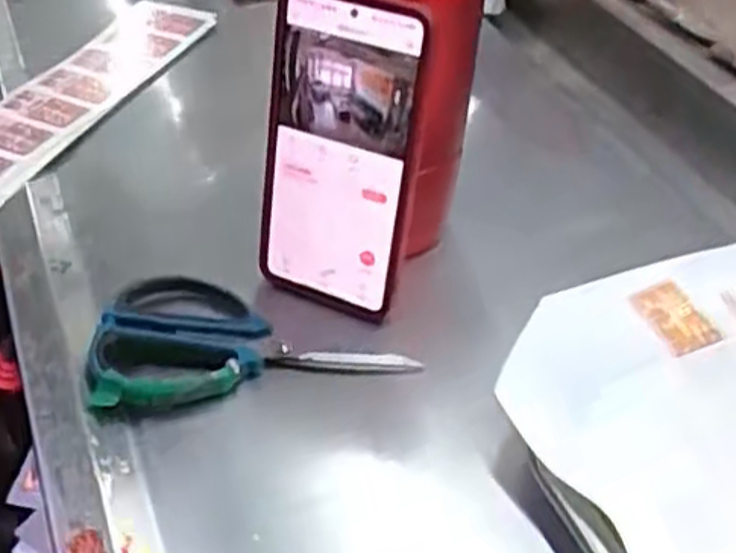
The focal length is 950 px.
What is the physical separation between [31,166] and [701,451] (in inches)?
17.16

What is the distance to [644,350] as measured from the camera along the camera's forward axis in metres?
0.469

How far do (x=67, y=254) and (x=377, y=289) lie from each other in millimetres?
188

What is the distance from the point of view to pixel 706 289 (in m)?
0.495

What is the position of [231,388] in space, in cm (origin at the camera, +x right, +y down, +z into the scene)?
(-6.9, 5.6, 47.4)

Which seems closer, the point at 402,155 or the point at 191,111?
the point at 402,155

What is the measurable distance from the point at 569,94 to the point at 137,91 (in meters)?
0.329

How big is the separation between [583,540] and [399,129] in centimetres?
20.7

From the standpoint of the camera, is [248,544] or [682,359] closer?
[248,544]

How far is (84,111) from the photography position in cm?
66.5

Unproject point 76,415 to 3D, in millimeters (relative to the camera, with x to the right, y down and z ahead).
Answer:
(-140, 67, 449)

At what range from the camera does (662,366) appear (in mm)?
465

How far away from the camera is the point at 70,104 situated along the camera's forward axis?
0.667 metres

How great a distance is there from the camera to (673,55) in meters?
0.693

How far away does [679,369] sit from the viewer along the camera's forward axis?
0.467 meters

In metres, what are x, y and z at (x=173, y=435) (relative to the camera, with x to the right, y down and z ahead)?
(-0.094, 0.077, 0.455)

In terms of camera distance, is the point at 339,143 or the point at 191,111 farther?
the point at 191,111

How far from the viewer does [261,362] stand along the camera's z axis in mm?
486

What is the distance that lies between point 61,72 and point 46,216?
169 millimetres

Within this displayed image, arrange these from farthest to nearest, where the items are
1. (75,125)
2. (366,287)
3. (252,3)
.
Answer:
(252,3) → (75,125) → (366,287)

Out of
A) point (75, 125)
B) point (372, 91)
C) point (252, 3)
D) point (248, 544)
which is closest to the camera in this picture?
point (248, 544)

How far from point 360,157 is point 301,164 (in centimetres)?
3.4

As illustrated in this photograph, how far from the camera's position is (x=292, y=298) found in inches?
21.00
